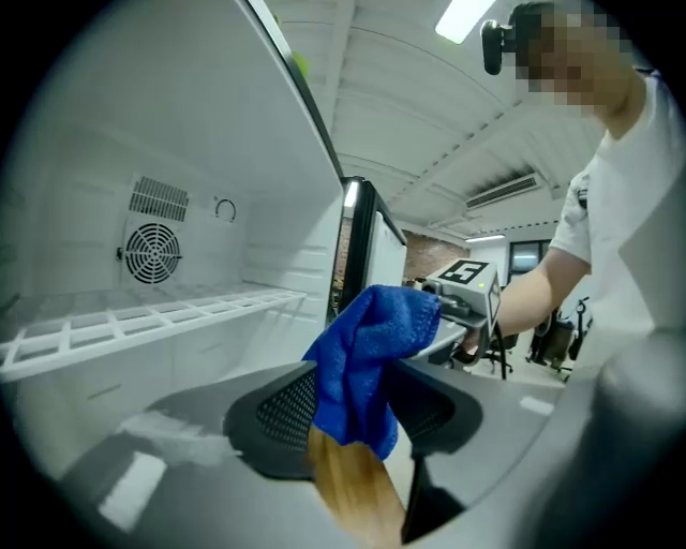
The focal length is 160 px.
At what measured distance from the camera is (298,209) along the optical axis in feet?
0.92

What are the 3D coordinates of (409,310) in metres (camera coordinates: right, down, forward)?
(0.040, 0.020, 0.100)

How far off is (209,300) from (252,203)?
0.791 feet

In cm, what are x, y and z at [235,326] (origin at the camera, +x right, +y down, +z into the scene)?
(-24.9, 10.5, 30.6)

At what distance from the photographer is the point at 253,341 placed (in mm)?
307

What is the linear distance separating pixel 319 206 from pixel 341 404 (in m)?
0.28

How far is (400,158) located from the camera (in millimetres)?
2063

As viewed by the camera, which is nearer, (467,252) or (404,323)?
(404,323)

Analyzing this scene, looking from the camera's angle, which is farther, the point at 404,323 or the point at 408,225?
the point at 408,225

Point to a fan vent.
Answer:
(151,252)

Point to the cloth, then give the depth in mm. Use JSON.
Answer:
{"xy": [369, 360], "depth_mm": 97}

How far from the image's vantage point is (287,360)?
295 mm

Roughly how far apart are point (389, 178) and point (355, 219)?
3026 millimetres

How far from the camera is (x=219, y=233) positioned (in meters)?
0.25

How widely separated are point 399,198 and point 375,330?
3667mm

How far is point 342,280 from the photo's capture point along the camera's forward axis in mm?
289

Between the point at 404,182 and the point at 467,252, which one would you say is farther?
the point at 467,252

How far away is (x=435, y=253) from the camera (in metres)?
4.15

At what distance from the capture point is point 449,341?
0.13 metres
